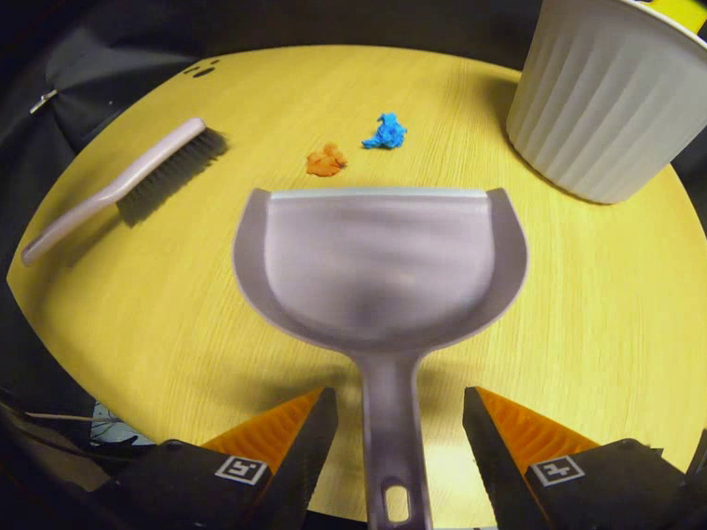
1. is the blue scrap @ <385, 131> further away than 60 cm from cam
no
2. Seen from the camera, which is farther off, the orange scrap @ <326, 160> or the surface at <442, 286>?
orange scrap @ <326, 160>
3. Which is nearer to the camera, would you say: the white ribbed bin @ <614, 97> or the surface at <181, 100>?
white ribbed bin @ <614, 97>
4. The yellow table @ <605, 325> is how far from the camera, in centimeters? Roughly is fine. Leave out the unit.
17
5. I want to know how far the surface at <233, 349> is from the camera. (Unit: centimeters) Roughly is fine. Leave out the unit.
19
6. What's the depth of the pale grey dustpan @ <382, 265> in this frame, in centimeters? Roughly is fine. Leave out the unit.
20
